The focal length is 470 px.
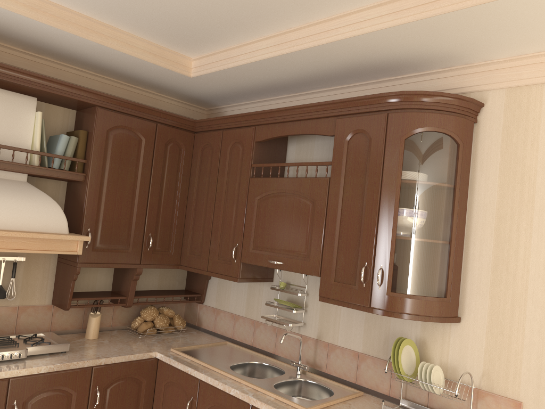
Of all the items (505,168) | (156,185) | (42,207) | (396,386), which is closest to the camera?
(505,168)

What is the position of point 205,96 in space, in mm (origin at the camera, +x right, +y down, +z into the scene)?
(-470, -756, 3296)

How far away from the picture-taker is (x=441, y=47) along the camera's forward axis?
2083 mm

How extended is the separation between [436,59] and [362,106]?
401 mm

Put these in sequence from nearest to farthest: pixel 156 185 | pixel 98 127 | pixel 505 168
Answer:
pixel 505 168 → pixel 98 127 → pixel 156 185

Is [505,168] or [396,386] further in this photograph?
[396,386]

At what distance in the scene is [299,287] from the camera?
9.39 ft

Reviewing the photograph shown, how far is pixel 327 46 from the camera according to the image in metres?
2.20

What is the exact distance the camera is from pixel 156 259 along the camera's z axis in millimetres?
3093

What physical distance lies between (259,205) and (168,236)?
77 centimetres

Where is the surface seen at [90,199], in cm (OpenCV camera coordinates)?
(-106, -3, 276)

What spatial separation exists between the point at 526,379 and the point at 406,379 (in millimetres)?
487

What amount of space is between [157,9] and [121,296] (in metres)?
1.75

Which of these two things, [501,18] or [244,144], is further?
[244,144]

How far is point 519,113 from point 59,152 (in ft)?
7.86

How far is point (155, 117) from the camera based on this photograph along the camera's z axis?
3.03 meters

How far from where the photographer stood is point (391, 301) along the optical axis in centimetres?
211

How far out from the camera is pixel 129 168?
2935 millimetres

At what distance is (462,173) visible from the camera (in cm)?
215

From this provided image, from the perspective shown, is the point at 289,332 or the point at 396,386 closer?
the point at 396,386

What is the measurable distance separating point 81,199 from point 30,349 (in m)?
0.86

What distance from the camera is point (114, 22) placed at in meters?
2.43

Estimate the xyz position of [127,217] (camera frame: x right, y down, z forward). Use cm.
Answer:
(-90, 8, 294)
